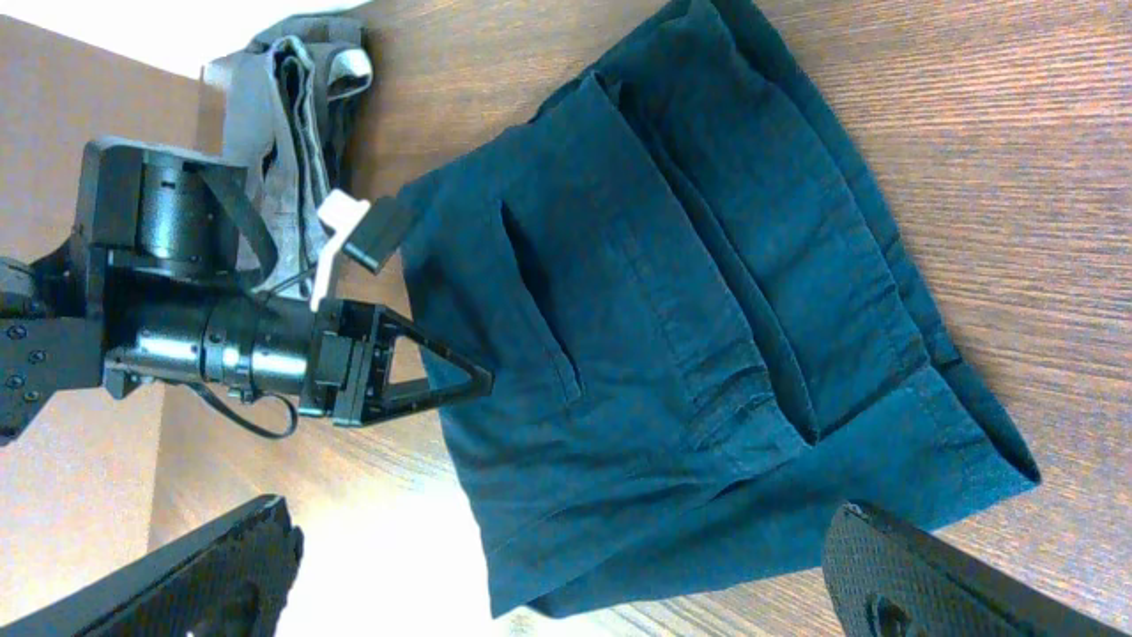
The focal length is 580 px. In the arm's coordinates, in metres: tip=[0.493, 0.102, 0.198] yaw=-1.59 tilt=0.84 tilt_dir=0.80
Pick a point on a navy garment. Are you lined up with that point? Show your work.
Navy garment: pixel (658, 262)
Where the gripper would land, going straight down: (855, 437)
Offset right in the image ≈ -0.092 m
Offset up in the image ≈ 0.086 m
Image right, in the arm's axes = (cos(yaw), sin(yaw)) = (cos(-1.59), sin(-1.59)) = (-0.019, -1.000)
Image up, in the arm's axes = (-sin(yaw), cos(yaw)) = (1.000, -0.019)
Move = offset right · image right + offset up · image up = -0.092 · (-0.019, -1.000) + 0.086 · (1.000, -0.019) = (0.088, 0.090) m
Goal = tip + move = (0.493, 0.102) + (0.088, 0.090) = (0.581, 0.192) m
Length of the move = √(0.088² + 0.090²) = 0.126 m
Lined up (within 0.02 m)? 0.126 ≥ 0.02, so no
